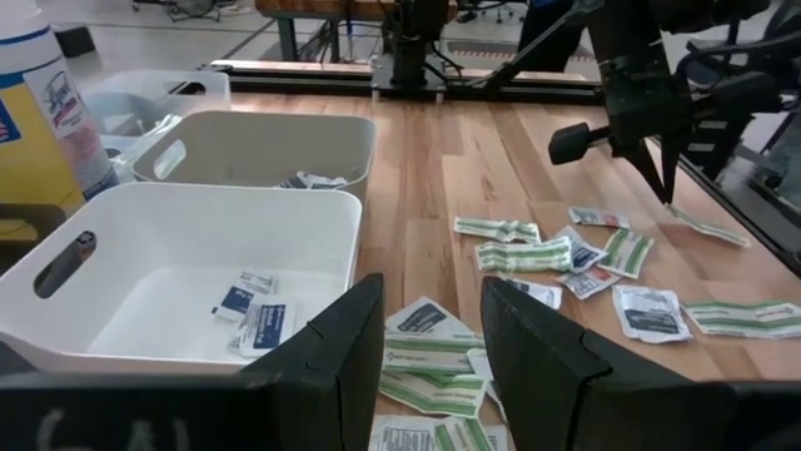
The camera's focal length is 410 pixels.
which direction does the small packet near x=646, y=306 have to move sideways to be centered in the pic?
Left
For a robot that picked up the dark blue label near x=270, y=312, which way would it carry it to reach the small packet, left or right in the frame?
Right
